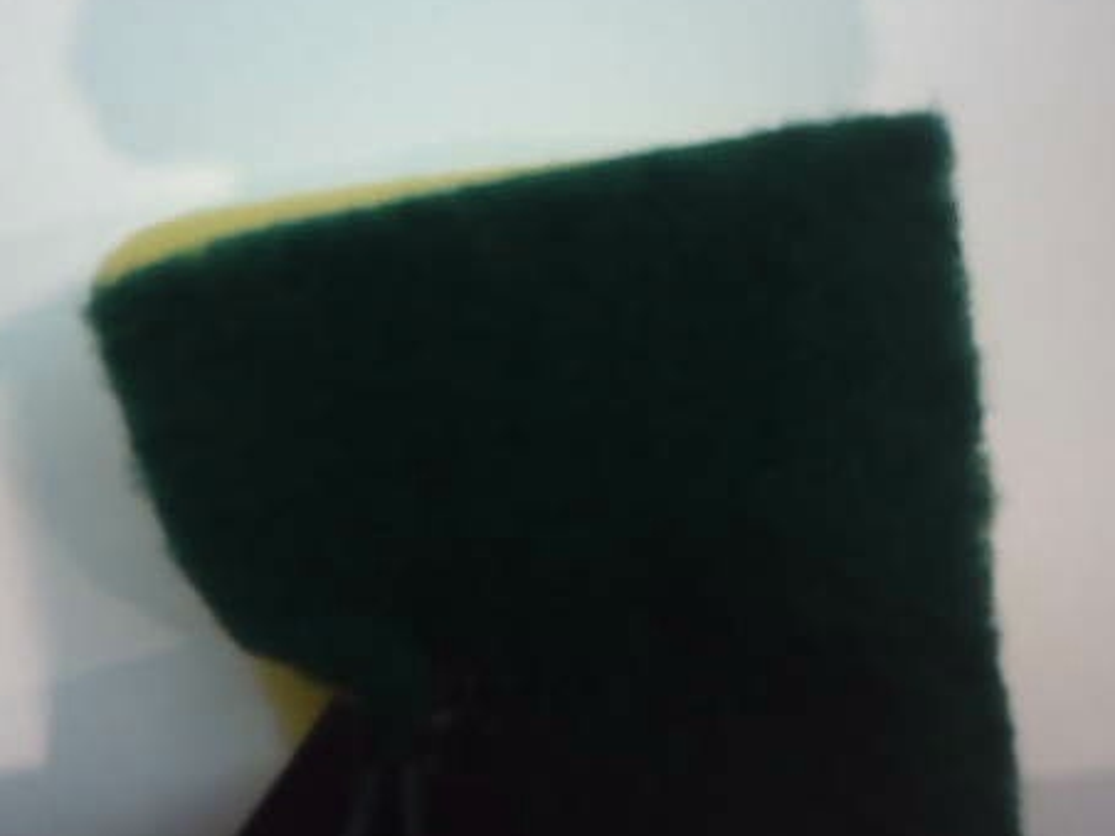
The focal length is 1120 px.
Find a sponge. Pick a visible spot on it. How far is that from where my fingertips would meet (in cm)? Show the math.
Where the fingertips would meet: at (402, 713), depth ≈ 9.5 cm
Sponge: at (593, 452), depth ≈ 8.7 cm
Ahead = object depth - fingertip depth = 8.7 - 9.5 = -0.8 cm
Right of the fingertips ≈ 1.6 cm
Down from the fingertips ≈ -2.3 cm
Total distance = sqrt(ahead^2 + right^2 + down^2) = sqrt((-0.8)^2 + 1.6^2 + (-2.3)^2) = 2.9 cm
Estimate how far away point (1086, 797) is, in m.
0.121
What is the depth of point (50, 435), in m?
0.106
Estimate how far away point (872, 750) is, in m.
0.098
